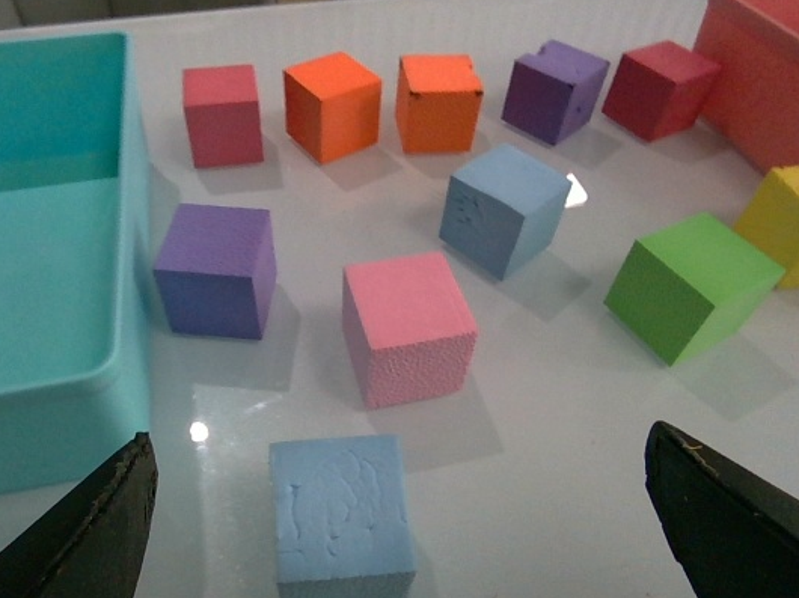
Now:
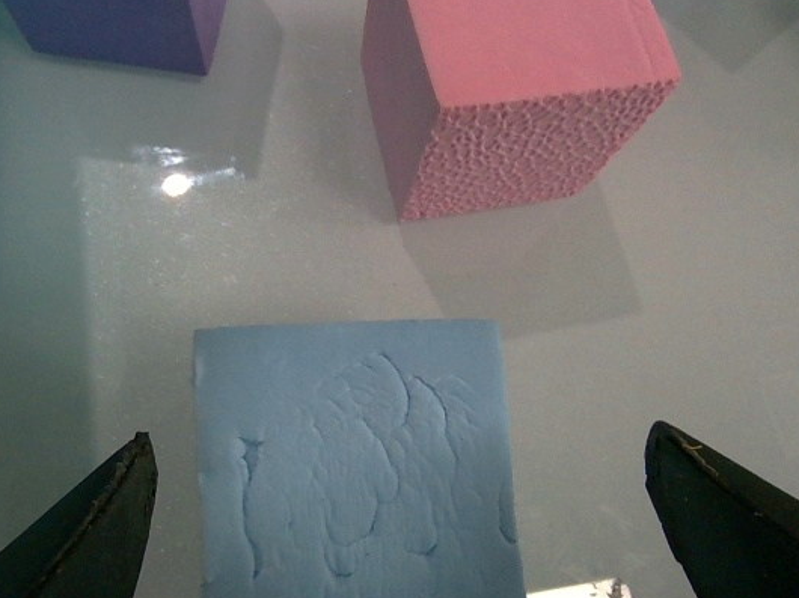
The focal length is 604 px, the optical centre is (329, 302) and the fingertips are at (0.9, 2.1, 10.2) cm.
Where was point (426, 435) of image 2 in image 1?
[368, 482]
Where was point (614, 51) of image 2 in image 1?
[446, 321]
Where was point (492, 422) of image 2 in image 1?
[396, 475]
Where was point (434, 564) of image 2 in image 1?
[373, 532]
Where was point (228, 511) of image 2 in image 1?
[286, 513]
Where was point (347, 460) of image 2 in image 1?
[335, 492]
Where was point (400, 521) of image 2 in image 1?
[358, 516]
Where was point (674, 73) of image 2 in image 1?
[475, 328]
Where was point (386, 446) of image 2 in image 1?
[351, 487]
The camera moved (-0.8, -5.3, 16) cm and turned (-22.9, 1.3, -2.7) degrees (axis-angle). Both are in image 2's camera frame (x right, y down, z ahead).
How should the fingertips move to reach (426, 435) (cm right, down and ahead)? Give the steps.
Match in image 1: (368, 482)
Lens distortion: small
With the camera's turn undone = (368, 482) rotated by (22.9, -1.3, 2.7) degrees = (350, 237)
Disparity in y = 237 - 435 = -198 px
Pixels from centre = 237 - 302 = -65 px
Depth = (focal length * move down - pixels from centre * move ahead) / disparity = (604 * (-5.3) - (-65) * 16) / (-198) = (-3201.2 - (-1040)) / (-198) = -2161.2 / (-198) = 10.9 cm
Right of the camera = (x - centre x) * depth / focal length = (426 - 329) * 10.9 / 604 = 1.8 cm
Down from the camera = (y - centre y) * depth / focal length = (435 - 302) * 10.9 / 604 = 2.4 cm
Offset = (right, down, depth) - fingertips = (1.8, 2.4, 10.9) - (0.9, 2.1, 10.2) = (0.9, 0.3, 0.7) cm
Between the fingers? yes
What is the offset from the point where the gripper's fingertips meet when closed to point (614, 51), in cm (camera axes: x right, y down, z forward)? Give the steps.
Match in image 1: (446, 321)
Lens distortion: small
With the camera's turn undone = (446, 321) rotated by (22.9, -1.3, 2.7) degrees = (444, 75)
Disparity in x = 444 - 614 = -170 px
Pixels from centre = 444 - 329 = 115 px
Depth = (focal length * move right - pixels from centre * move ahead) / disparity = (604 * (-0.8) - 115 * 16) / (-170) = (-483.2 - 1840) / (-170) = -2323.2 / (-170) = 13.7 cm
Right of the camera = (x - centre x) * depth / focal length = (614 - 329) * 13.7 / 604 = 6.5 cm
Down from the camera = (y - centre y) * depth / focal length = (51 - 302) * 13.7 / 604 = -5.7 cm
Offset = (right, down, depth) - fingertips = (6.5, -5.7, 13.7) - (0.9, 2.1, 10.2) = (5.6, -7.8, 3.5) cm
Between the fingers? no
